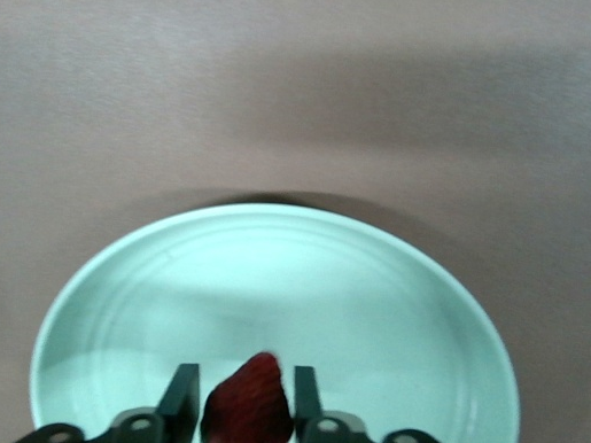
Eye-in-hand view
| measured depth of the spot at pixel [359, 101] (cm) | 16.3 |
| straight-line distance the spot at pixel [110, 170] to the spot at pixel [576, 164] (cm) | 17.6 |
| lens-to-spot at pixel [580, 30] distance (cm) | 15.5 |
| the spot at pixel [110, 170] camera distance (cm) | 17.4 |
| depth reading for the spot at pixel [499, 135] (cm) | 16.6 |
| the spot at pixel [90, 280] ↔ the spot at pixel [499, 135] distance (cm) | 16.2 |
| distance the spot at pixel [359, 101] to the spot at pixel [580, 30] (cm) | 7.5 |
